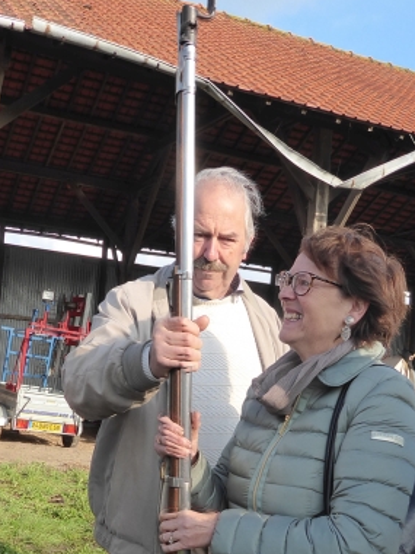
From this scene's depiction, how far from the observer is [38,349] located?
1507 centimetres

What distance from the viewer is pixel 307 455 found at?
1.76 m

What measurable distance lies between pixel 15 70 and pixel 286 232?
747 centimetres

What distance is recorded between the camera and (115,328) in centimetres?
233

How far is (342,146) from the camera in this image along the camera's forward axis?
41.8 ft

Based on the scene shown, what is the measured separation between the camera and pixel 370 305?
1946 mm

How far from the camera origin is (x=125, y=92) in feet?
39.2

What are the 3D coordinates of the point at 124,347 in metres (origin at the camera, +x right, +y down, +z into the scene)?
(-0.23, 0.20, 2.12)

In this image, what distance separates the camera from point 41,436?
1195cm

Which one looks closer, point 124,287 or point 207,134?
point 124,287

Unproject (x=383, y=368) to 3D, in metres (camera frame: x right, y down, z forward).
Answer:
(0.43, 0.22, 1.84)

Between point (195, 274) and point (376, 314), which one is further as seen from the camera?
point (195, 274)

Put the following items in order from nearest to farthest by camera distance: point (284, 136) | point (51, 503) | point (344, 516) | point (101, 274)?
point (344, 516) < point (51, 503) < point (284, 136) < point (101, 274)

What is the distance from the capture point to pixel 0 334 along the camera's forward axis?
15459 mm

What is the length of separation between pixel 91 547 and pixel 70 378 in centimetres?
431

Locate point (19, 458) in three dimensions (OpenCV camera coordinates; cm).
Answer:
(-249, 239, 980)

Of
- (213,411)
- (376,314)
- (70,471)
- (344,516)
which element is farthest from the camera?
(70,471)

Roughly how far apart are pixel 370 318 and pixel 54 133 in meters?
11.7

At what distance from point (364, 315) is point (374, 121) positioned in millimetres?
8206

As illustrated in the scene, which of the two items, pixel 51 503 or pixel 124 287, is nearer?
pixel 124 287

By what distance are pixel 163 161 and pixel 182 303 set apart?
11.3 metres

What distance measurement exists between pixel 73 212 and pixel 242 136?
459 centimetres

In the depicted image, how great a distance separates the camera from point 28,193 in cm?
1487
